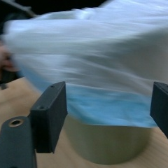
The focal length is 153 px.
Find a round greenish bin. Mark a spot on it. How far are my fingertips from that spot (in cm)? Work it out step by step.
Where the fingertips would meet: pixel (107, 92), depth: about 11.2 cm
Round greenish bin: pixel (108, 143), depth: about 20.7 cm
Ahead = object depth - fingertip depth = 20.7 - 11.2 = 9.5 cm
Right of the fingertips: about 0.9 cm
Down from the fingertips: about 7.5 cm
Distance = sqrt(ahead^2 + right^2 + down^2) = sqrt(9.5^2 + 0.9^2 + 7.5^2) = 12.1 cm
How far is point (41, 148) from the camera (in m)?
0.077
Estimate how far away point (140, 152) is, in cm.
24.3
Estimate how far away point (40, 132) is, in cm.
7.4
